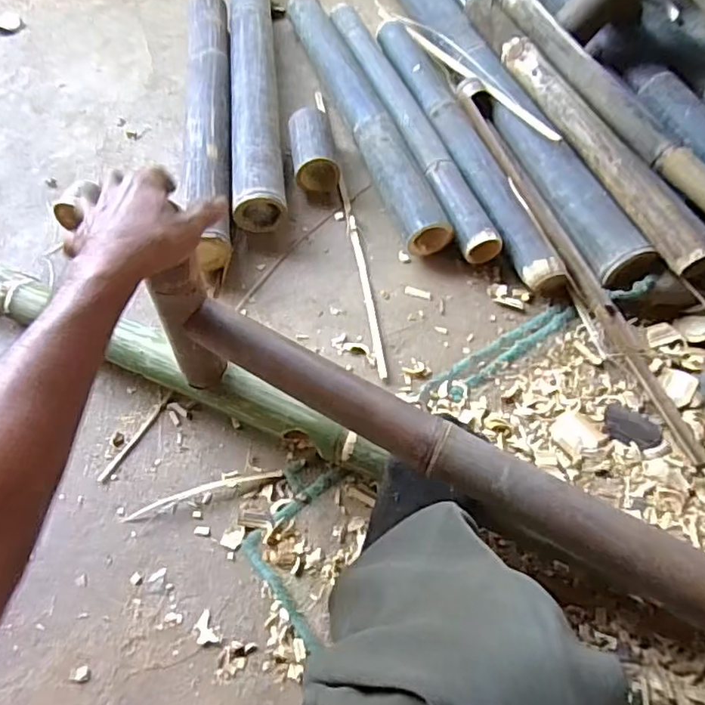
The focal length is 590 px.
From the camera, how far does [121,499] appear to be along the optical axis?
2.328 feet

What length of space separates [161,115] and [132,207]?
0.719m

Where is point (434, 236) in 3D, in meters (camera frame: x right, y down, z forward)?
(0.122, -0.174, 0.878)

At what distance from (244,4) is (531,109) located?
1.885 ft

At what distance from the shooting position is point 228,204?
88.5 cm

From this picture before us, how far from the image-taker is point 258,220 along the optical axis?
2.873ft

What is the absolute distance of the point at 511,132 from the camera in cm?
93.6

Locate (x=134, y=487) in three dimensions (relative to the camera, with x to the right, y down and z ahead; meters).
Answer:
(-0.269, 0.166, 0.717)

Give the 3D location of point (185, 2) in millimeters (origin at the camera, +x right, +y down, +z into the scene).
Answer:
(-364, -763, 1212)

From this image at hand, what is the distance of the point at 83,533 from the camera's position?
0.689 metres

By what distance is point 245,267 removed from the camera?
877 mm

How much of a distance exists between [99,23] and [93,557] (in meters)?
1.074

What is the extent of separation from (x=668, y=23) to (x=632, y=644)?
104.4 centimetres

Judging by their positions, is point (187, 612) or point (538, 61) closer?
point (187, 612)

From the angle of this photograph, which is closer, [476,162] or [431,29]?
[476,162]

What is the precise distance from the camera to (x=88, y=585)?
0.661m

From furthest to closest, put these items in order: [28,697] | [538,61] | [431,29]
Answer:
[431,29], [538,61], [28,697]

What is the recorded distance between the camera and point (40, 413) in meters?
0.324

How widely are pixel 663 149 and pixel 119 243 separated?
0.798 m

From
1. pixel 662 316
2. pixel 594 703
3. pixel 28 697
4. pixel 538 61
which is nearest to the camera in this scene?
pixel 594 703

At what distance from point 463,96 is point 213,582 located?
828mm

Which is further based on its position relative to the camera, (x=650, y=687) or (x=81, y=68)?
(x=81, y=68)

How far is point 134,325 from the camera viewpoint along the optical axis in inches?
29.15
